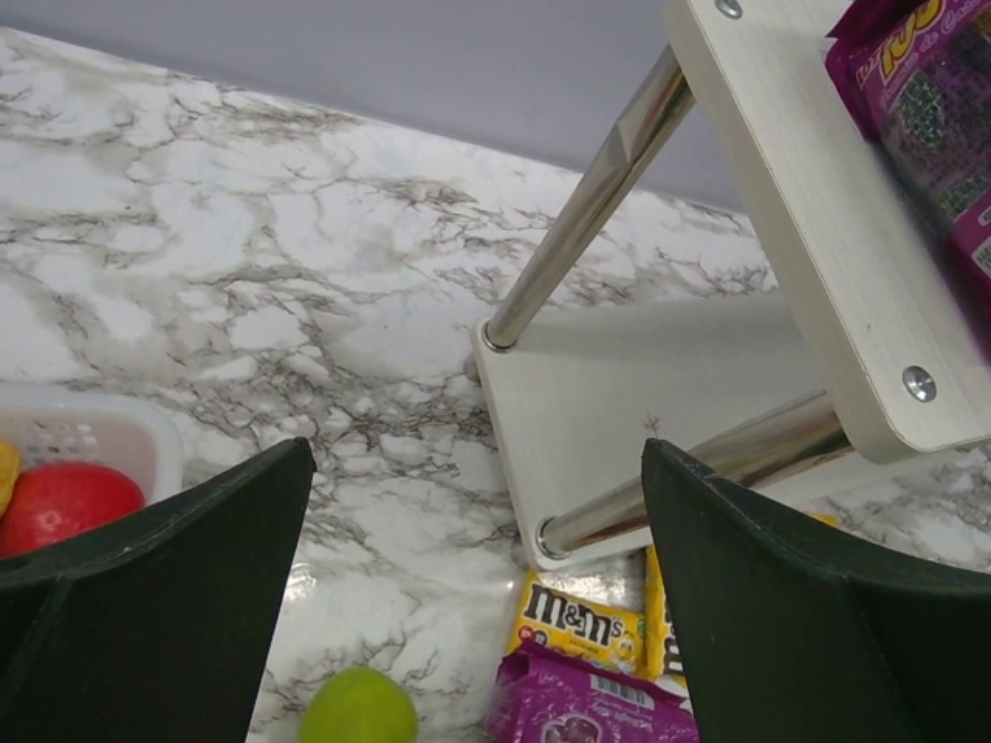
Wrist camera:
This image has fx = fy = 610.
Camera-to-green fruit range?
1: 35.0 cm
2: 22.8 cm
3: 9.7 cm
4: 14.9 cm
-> 1
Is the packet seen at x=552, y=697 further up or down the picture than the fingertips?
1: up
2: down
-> 2
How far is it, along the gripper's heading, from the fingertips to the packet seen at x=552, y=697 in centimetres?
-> 0.9 cm
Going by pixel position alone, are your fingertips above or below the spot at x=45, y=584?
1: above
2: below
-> 1
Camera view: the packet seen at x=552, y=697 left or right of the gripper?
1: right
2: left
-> 1
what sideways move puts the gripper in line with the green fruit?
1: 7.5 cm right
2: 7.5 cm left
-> 2
